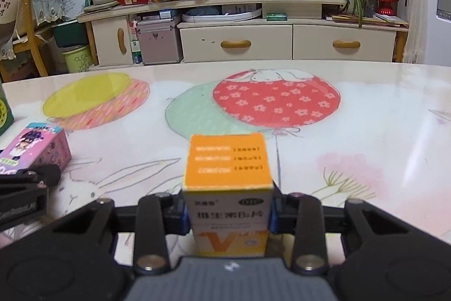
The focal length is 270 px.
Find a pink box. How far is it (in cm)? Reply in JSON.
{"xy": [41, 144], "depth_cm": 16.9}
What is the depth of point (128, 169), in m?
0.195
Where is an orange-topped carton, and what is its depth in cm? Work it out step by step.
Location: (228, 183)
Opposite edges: (184, 196), (272, 194)
Size in the image = sqrt((272 - 184)^2 + (196 - 194)^2) = 88 px
Physical size: about 3.1 cm
Depth = focal length * physical size / size in the image = 270 * 3.1 / 88 = 9.5 cm
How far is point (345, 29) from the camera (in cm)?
107.3
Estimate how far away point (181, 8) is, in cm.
118.8
